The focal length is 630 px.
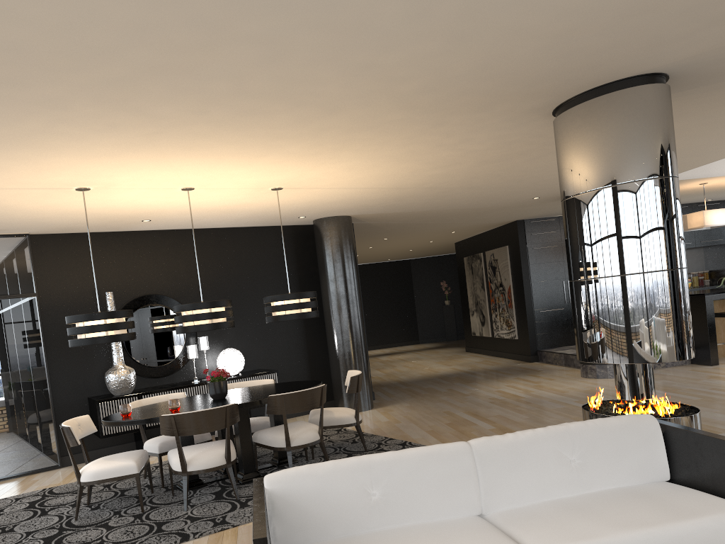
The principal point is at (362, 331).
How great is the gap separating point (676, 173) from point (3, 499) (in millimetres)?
6434

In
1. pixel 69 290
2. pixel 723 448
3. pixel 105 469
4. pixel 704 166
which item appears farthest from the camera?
pixel 704 166

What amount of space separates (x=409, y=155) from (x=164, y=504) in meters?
3.65

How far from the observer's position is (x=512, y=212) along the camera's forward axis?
1064 cm

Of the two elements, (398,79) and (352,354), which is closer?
(398,79)

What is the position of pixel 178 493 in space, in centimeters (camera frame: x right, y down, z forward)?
(-163, 143, 554)

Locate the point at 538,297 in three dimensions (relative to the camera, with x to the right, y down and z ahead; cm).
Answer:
(337, -65, 1196)

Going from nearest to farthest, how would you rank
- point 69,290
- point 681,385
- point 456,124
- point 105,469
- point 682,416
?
point 682,416 < point 456,124 < point 105,469 < point 69,290 < point 681,385

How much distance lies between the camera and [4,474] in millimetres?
7010

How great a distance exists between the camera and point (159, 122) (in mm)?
3801

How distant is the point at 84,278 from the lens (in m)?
7.51

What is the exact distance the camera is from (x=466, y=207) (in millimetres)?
9318

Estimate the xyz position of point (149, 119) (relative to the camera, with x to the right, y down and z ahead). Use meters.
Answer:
(-1.27, -1.27, 3.73)

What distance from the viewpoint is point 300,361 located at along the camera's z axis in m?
9.00

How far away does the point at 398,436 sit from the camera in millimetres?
6877

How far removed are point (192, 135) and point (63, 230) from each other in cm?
386

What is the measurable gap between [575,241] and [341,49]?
2264 mm

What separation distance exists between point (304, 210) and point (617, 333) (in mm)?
4618

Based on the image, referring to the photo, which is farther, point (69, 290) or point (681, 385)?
point (681, 385)

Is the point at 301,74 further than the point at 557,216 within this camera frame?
No

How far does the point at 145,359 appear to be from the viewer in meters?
7.84

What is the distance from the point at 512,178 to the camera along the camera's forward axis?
7.27m

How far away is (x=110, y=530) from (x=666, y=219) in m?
4.51
